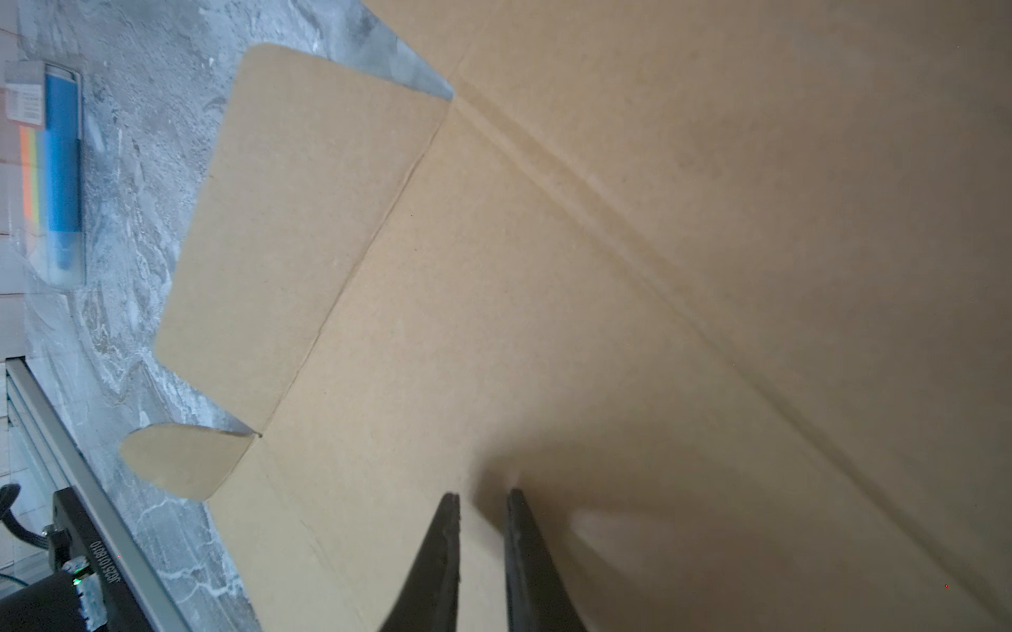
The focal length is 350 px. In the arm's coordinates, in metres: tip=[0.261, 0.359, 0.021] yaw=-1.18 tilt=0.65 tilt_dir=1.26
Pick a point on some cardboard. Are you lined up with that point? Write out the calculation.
Cardboard: pixel (665, 310)
Spot straight below the gripper: (488, 498)
Error right in the image ≈ 0.043 m
Error up in the image ≈ 0.052 m
Image right, in the arm's axes = (cos(yaw), sin(yaw)) = (cos(-1.18), sin(-1.18)) = (0.381, -0.925)
Image up, in the arm's axes = (-sin(yaw), cos(yaw)) = (0.925, 0.381)
Move = error right · image right + error up · image up = 0.043 · (0.381, -0.925) + 0.052 · (0.925, 0.381) = (0.064, -0.020) m
Target = tip + move = (0.261, 0.359) + (0.064, -0.020) = (0.325, 0.339) m
Distance to move = √(0.064² + (-0.020)²) = 0.067 m
Lined up (within 0.02 m)? 0.067 ≥ 0.02, so no
